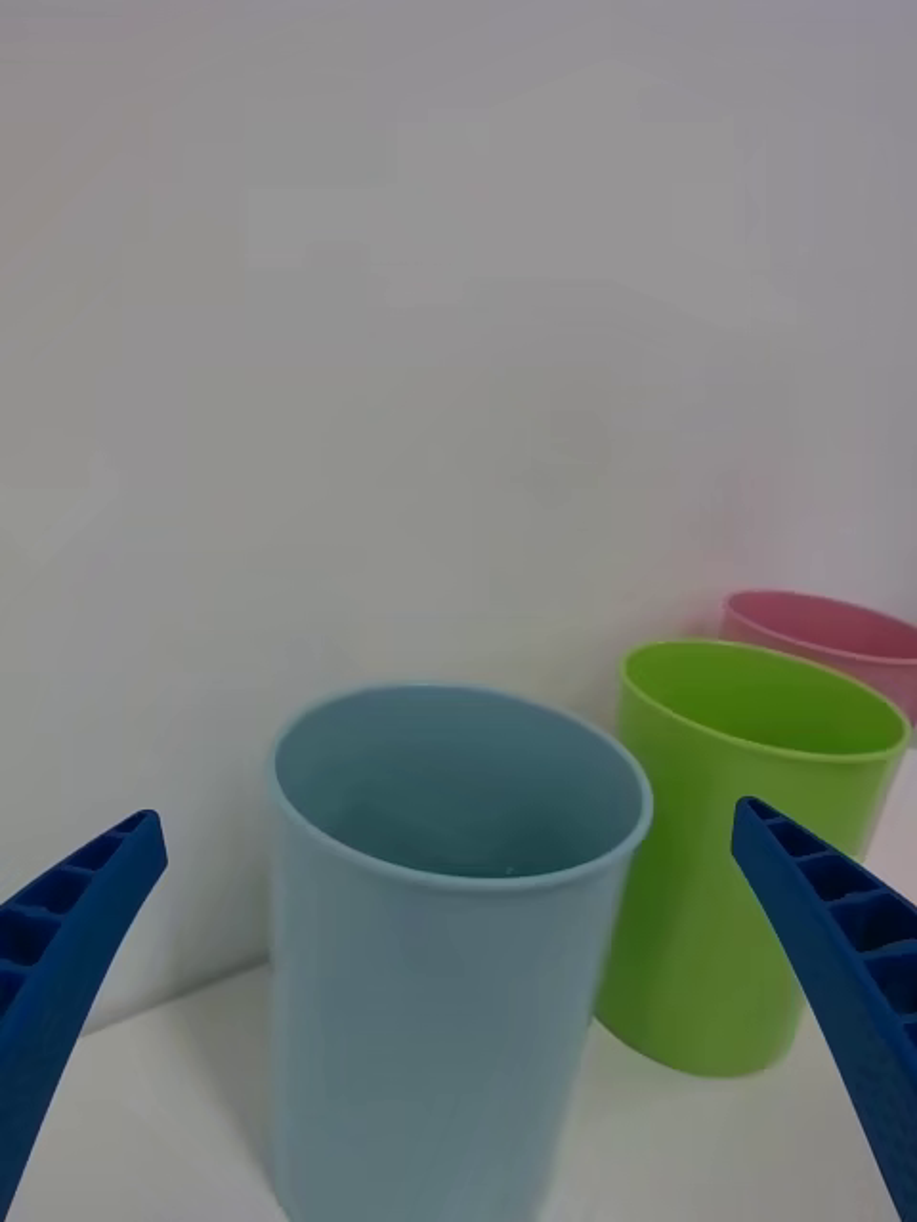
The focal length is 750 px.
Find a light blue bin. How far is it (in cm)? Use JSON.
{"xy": [440, 955], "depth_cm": 26.1}
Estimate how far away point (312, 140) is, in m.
0.357
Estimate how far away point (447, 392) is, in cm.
44.0
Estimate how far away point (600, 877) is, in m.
0.269
